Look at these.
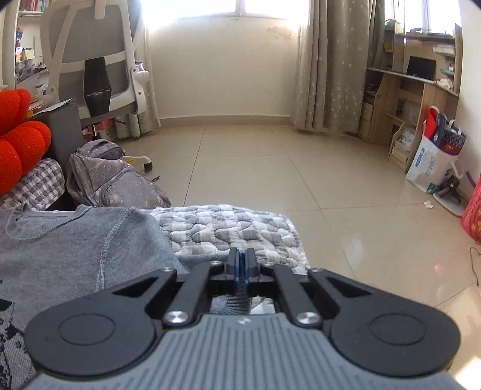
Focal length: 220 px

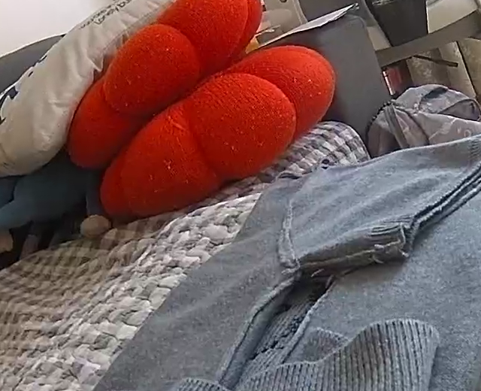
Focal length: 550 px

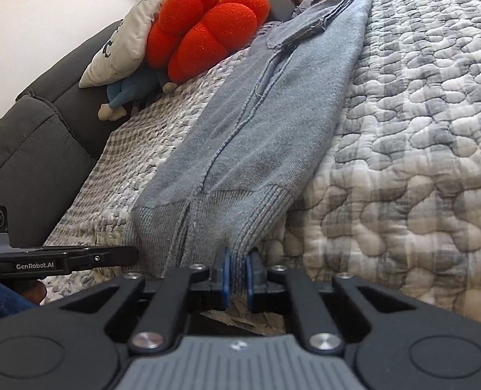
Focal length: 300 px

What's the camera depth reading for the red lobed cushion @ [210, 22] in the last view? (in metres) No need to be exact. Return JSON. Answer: {"result_m": 0.67}
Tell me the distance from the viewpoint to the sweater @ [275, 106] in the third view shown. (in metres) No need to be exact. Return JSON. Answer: {"result_m": 0.27}
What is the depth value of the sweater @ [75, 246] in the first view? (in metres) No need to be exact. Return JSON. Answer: {"result_m": 0.20}
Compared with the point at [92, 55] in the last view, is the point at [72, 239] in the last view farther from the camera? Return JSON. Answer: {"result": false}
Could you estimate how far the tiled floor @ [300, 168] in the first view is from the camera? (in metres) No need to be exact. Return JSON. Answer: {"result_m": 1.32}
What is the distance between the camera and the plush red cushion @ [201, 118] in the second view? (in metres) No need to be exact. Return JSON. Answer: {"result_m": 0.68}
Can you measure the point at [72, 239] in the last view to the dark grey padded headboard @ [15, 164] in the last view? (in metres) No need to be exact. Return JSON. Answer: {"result_m": 0.49}
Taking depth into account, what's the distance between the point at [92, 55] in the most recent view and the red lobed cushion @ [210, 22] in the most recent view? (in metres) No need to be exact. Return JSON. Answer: {"result_m": 0.64}
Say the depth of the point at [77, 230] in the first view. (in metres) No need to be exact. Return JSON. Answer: {"result_m": 0.21}
